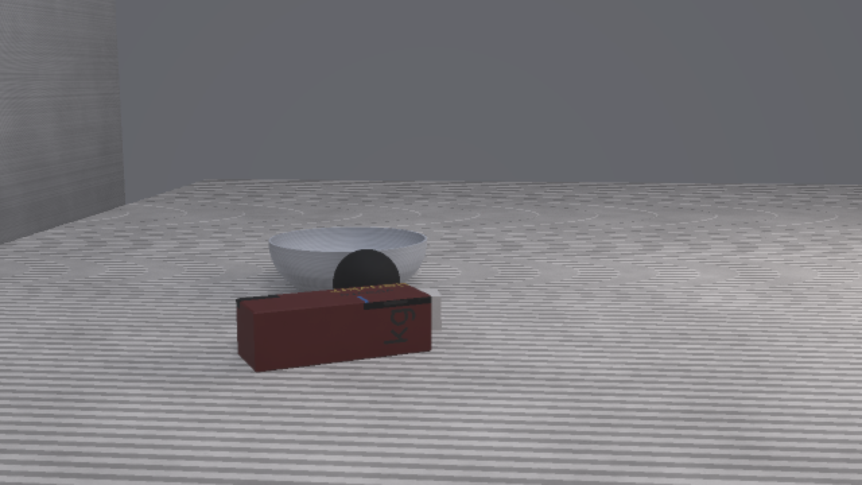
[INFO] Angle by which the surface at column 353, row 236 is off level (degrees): 82
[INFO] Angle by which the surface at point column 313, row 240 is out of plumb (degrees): 11
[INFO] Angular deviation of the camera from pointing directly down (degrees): 81
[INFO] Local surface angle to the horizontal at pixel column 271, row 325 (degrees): 90
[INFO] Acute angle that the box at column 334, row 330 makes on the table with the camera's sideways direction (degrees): 24
